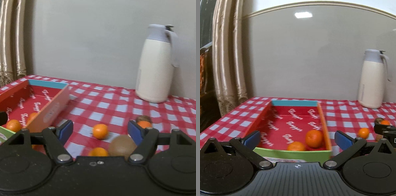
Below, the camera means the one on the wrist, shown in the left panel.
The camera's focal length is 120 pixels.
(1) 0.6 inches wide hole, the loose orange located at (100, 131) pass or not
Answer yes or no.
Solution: no
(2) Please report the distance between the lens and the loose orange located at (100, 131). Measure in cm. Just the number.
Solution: 23.4
